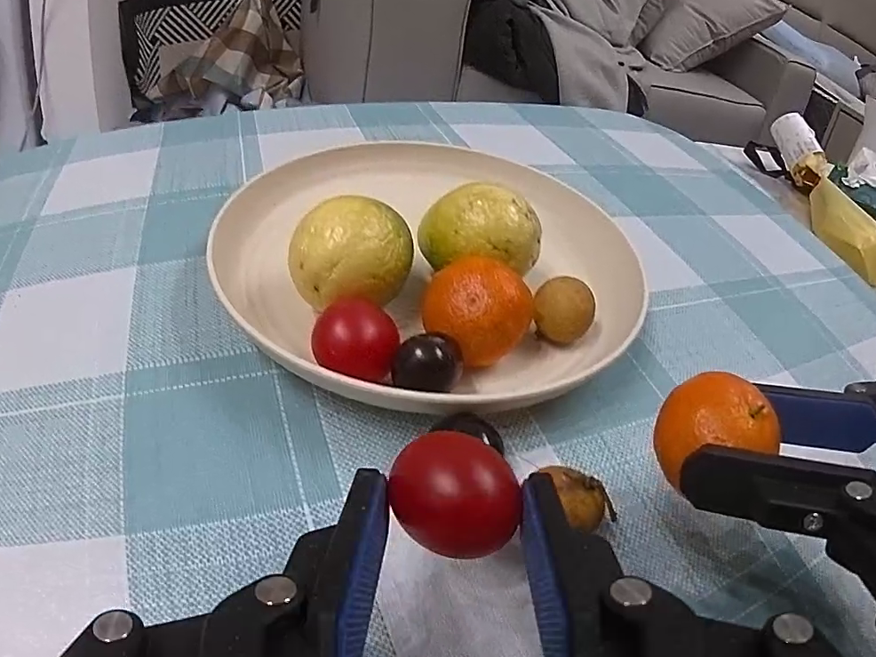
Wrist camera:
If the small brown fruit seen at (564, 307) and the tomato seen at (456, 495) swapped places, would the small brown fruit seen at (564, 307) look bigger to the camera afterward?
yes
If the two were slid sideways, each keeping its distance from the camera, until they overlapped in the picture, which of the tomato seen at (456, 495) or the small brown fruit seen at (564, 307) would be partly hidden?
the small brown fruit
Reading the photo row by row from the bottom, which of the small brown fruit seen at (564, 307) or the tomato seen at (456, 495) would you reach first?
the tomato
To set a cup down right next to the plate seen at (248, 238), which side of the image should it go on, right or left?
left
